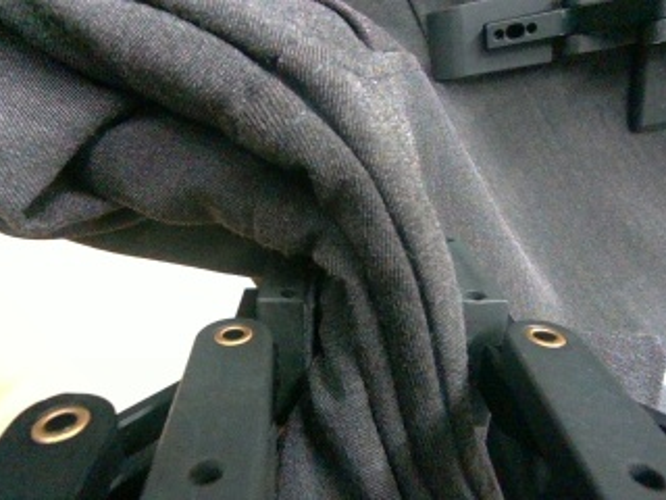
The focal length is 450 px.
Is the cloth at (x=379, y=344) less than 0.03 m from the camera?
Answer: Nope.
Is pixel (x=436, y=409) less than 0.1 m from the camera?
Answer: Yep.
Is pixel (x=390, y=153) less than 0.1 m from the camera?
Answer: Yep.
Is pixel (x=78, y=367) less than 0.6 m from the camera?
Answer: Yep.
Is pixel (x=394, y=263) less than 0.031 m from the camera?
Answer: Nope.
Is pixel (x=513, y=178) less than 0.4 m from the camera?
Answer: Yep.
